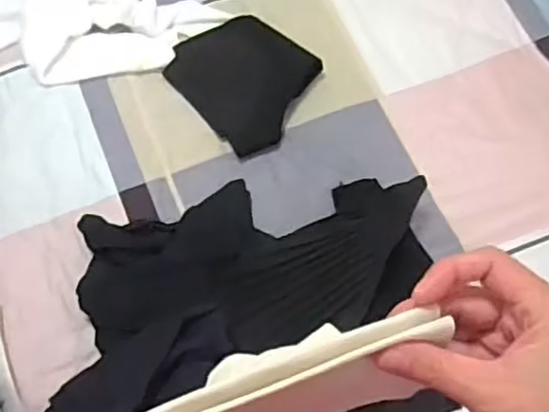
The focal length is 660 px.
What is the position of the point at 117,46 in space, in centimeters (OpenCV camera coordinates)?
(-27.6, -28.0, 114.6)

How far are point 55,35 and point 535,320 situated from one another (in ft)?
3.39

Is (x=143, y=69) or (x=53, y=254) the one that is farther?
(x=143, y=69)

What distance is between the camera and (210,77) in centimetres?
113.8

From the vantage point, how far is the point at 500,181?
1.14m

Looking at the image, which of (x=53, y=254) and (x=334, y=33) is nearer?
(x=53, y=254)

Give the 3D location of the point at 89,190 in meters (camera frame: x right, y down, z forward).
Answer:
(-0.302, -0.026, 1.070)

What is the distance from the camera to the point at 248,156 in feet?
3.59

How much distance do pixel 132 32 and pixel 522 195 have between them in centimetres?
72.2

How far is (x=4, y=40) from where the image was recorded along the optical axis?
3.738ft

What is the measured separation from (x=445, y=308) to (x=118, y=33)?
963 millimetres

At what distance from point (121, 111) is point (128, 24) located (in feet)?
0.54

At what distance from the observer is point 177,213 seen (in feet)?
3.46

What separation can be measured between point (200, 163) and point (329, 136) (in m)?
0.23

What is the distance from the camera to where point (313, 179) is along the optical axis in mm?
1090

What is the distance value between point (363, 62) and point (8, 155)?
2.052ft

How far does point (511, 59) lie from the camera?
3.963 feet

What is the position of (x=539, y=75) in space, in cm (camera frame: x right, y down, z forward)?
(46.7, -23.3, 119.2)

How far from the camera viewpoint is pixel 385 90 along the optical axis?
3.733ft

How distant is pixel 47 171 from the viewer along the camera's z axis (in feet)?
3.54
